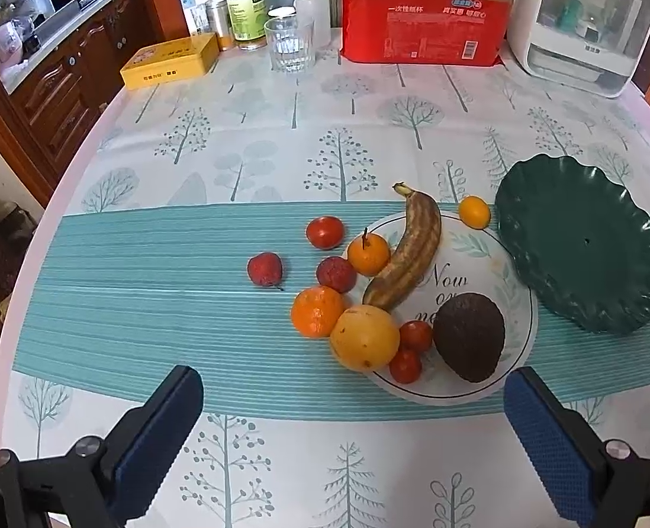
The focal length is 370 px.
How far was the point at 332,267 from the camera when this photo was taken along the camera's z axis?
0.325m

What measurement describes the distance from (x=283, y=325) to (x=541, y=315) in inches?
9.96

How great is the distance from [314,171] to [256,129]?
12.4cm

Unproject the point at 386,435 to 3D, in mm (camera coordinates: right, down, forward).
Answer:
(49, 141, 273)

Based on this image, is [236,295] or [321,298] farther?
[236,295]

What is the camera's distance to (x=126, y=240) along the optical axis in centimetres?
39.5

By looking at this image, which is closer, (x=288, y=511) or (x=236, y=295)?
(x=288, y=511)

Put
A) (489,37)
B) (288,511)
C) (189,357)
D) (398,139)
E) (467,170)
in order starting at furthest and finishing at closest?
(489,37) → (398,139) → (467,170) → (189,357) → (288,511)

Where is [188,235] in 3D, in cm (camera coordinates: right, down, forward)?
(-15.4, -3.2, 39.0)

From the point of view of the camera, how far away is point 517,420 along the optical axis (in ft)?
0.315

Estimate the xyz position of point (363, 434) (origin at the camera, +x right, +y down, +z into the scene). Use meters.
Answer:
(0.030, 0.140, 0.275)

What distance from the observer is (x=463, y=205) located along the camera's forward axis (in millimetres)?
361

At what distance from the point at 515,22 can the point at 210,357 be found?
73.0cm

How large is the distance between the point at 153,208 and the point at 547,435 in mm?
453

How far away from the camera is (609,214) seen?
0.357m

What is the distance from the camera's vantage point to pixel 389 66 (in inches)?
21.76

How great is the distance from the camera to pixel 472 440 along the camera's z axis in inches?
10.34

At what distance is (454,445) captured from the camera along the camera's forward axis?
0.861ft

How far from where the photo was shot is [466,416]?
274 mm

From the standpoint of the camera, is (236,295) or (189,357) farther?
(236,295)

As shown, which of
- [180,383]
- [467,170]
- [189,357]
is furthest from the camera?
[467,170]

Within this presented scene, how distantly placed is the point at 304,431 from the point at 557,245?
1.058 ft

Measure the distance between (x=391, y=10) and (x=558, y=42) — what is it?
0.302 m
